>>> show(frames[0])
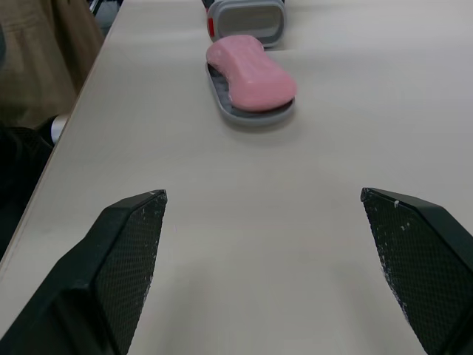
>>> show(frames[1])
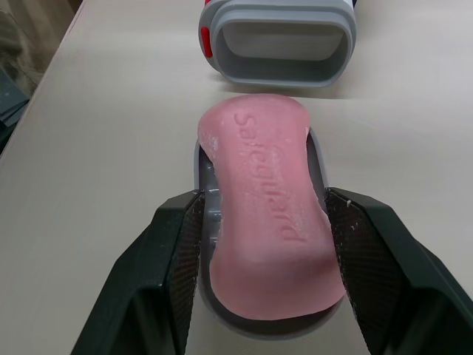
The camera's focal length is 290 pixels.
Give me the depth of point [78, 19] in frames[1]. 21.0cm
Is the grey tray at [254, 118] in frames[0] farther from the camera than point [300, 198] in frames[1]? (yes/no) yes
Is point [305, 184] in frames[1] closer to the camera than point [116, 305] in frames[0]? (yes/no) no
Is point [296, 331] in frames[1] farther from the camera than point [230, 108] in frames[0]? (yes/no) no
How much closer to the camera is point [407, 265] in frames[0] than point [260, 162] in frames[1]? 2.8cm
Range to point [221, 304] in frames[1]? 9.3cm
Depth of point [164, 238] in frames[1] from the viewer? 6.6cm
